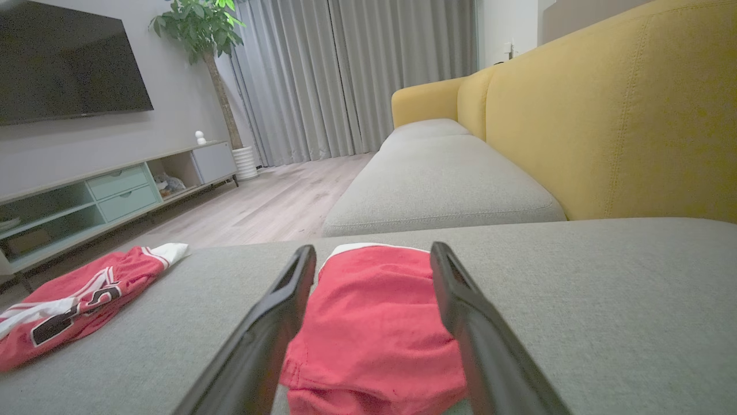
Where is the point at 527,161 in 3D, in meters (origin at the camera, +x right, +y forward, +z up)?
(0.488, 0.874, 0.213)

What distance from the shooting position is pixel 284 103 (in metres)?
3.707

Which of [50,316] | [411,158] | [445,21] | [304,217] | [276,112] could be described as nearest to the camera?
[50,316]

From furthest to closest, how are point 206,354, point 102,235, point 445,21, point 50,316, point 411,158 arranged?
1. point 445,21
2. point 102,235
3. point 411,158
4. point 50,316
5. point 206,354

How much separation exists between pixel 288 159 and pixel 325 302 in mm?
4051

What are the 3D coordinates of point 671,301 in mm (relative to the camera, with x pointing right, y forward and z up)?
(276, 247, -64)

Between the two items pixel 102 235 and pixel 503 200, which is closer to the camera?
pixel 503 200

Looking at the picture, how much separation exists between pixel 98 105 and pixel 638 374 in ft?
9.894

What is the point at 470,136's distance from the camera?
1.431 m

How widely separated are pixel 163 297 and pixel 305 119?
3735 mm

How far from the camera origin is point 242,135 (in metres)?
3.736

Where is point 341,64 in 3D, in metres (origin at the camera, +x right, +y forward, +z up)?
(-0.337, 3.417, 2.008)

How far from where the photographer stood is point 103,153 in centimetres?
212.1

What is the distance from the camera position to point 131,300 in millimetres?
417

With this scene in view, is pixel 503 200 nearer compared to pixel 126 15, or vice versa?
pixel 503 200

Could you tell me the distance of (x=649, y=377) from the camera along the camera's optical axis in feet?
0.626

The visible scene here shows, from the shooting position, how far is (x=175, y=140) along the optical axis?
2760 millimetres

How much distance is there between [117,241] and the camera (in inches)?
80.26

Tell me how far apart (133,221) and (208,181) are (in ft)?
2.298

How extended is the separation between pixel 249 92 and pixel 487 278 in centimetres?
424.0

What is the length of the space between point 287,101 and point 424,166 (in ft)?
10.984

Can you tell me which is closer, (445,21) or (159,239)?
(159,239)

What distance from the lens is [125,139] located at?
7.508ft
